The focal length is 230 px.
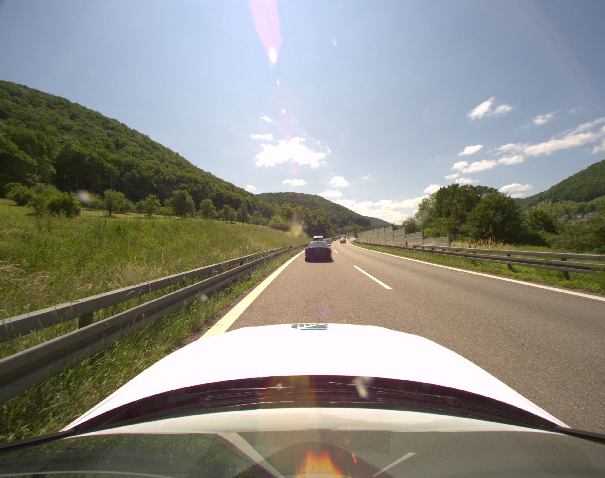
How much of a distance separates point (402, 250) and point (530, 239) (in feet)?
122

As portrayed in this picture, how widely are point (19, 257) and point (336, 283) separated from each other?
8.80 metres

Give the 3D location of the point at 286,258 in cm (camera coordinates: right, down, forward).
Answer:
(-152, 149, 1676)

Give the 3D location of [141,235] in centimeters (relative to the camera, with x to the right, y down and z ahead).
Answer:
(-821, -12, 1126)

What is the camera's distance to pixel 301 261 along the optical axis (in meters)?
15.7

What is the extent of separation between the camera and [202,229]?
18.2 meters

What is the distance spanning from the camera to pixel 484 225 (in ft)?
143

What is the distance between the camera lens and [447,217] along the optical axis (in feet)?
201

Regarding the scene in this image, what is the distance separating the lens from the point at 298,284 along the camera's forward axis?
7.46 meters

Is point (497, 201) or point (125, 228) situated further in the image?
point (497, 201)

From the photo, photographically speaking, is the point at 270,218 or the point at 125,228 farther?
the point at 270,218

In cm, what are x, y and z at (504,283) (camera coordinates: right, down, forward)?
(637, 145, 729)

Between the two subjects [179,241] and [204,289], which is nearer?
[204,289]

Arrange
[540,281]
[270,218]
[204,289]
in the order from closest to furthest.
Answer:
[204,289] → [540,281] → [270,218]

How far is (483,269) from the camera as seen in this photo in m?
9.83

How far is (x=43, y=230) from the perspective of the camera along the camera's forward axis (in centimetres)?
754

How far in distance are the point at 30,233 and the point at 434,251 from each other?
60.5ft

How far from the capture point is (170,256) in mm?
8858

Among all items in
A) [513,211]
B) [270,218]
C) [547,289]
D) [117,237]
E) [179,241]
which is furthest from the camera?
[270,218]

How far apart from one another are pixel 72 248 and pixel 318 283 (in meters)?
8.38

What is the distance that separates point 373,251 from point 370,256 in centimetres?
569

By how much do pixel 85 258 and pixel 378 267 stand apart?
11.9 m

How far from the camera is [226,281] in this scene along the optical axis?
6.14 m
